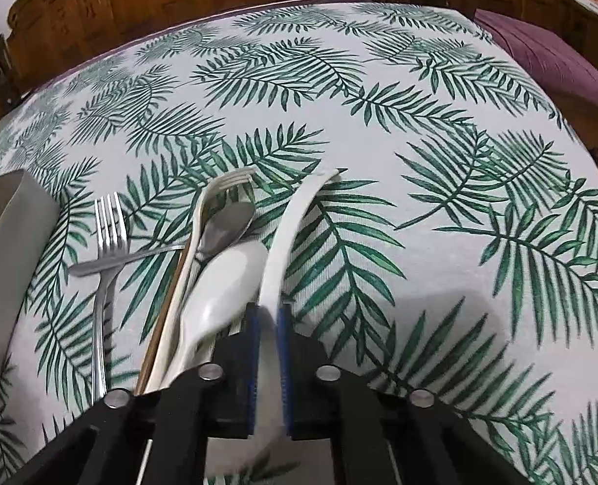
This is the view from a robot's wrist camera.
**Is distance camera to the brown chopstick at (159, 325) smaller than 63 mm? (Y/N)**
N

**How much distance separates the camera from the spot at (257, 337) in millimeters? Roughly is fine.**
97

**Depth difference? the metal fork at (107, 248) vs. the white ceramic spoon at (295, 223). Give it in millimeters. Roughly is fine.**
32

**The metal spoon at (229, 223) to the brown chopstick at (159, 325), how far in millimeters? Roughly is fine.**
66

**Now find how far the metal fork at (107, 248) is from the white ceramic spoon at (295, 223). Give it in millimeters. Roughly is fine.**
135

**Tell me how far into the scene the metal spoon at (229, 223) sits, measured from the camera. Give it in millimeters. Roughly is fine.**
157

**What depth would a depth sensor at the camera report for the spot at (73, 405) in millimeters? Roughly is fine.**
121

